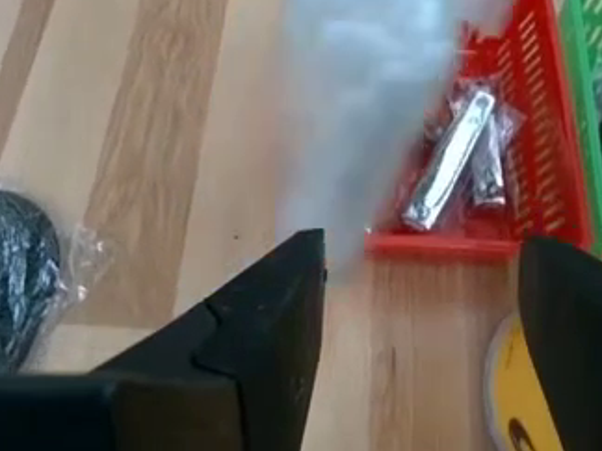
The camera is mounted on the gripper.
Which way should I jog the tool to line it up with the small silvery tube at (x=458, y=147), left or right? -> Right
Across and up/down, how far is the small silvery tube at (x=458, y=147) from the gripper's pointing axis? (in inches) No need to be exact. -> Right: 1 in; down: 2 in
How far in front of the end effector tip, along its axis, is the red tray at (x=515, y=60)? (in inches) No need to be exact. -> About 9 in
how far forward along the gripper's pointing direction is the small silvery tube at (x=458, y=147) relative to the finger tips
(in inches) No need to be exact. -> About 7 in
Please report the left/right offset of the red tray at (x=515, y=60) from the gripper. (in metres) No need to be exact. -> Right: 0.07 m
